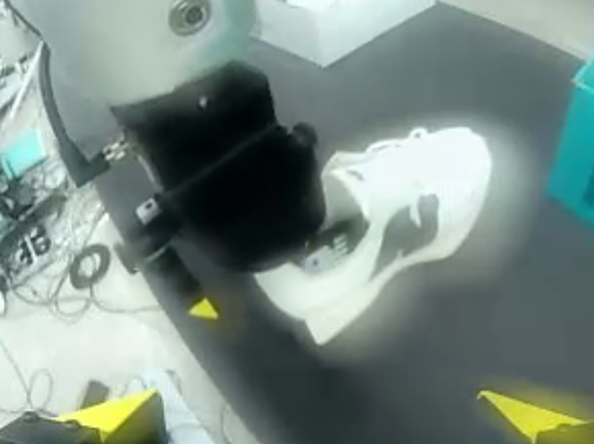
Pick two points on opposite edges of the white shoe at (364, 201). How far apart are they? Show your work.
Physical span ≈ 12.3 cm
Edge pixels: (334, 159), (410, 267)
Apparent span = sqrt((410 - 334)^2 + (267 - 159)^2) = 132 px
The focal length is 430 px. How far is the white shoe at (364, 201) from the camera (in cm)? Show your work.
Depth = focal length * physical span / apparent span = 430 * 12.3 / 132 = 40.1 cm
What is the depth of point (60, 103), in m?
0.79
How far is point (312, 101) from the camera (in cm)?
60.3
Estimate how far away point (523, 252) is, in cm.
41.3
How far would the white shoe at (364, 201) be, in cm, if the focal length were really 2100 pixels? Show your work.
Depth = focal length * physical span / apparent span = 2100 * 12.3 / 132 = 195.7 cm
